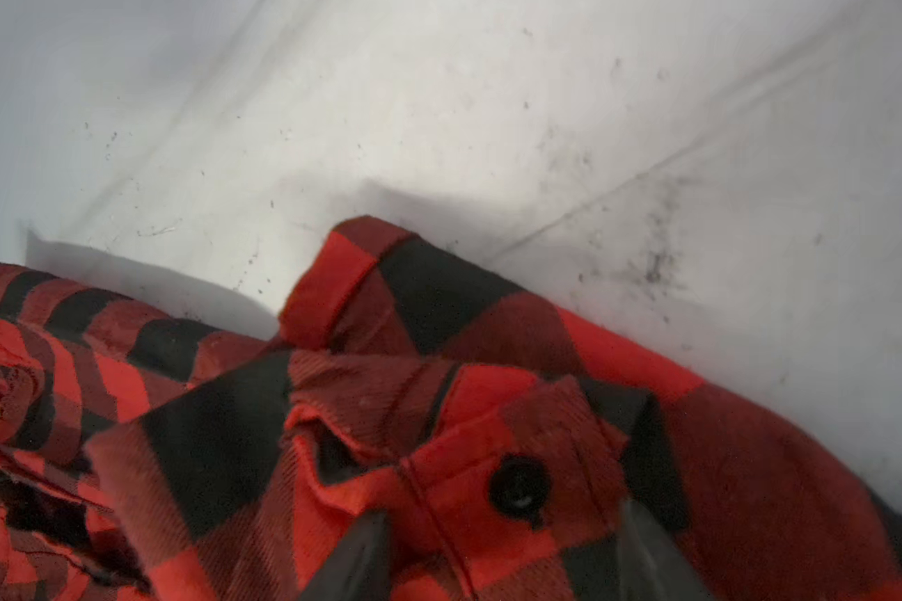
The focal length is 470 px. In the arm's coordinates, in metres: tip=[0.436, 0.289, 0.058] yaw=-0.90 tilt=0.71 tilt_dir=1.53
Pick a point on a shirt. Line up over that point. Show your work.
Shirt: at (559, 436)
Spot straight below the gripper: (492, 531)
Gap right in the image ≈ 0.011 m
Gap up in the image ≈ 0.018 m
Image right, in the arm's axes = (cos(yaw), sin(yaw)) = (cos(-0.90), sin(-0.90)) = (0.622, -0.783)
Image up, in the arm's axes = (-sin(yaw), cos(yaw)) = (0.783, 0.622)
Move = gap right × image right + gap up × image up = 0.011 × (0.622, -0.783) + 0.018 × (0.783, 0.622) = (0.021, 0.003) m
New position = tip + move = (0.436, 0.289) + (0.021, 0.003) = (0.457, 0.292) m
Distance to move = √(0.021² + 0.003²) = 0.021 m
Lined up before the move (within 0.02 m)? 0.021 ≥ 0.02, so no
